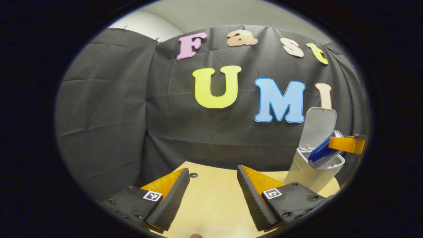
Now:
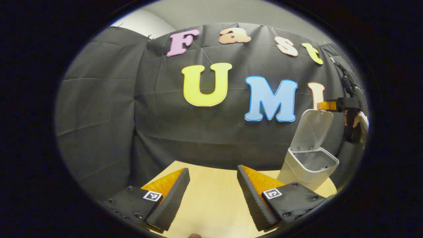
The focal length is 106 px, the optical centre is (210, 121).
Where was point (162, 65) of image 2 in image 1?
[172, 68]
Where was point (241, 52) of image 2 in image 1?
[249, 54]
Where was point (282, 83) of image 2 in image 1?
[290, 84]
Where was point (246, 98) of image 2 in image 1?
[256, 100]
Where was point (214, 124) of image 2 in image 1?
[226, 125]
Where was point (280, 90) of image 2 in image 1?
[288, 92]
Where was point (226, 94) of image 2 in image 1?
[236, 96]
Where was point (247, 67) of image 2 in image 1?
[256, 69]
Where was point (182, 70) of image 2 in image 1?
[193, 73]
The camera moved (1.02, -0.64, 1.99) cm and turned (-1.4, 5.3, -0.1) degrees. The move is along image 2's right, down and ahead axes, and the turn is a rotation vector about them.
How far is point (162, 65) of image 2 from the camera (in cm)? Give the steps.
Match in image 1: (172, 68)
Lens distortion: too large to triangulate
Depth by eye ≈ 78.7 cm
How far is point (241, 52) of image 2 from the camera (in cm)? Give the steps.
Match in image 1: (249, 54)
Lens distortion: too large to triangulate
Depth by eye ≈ 64.2 cm
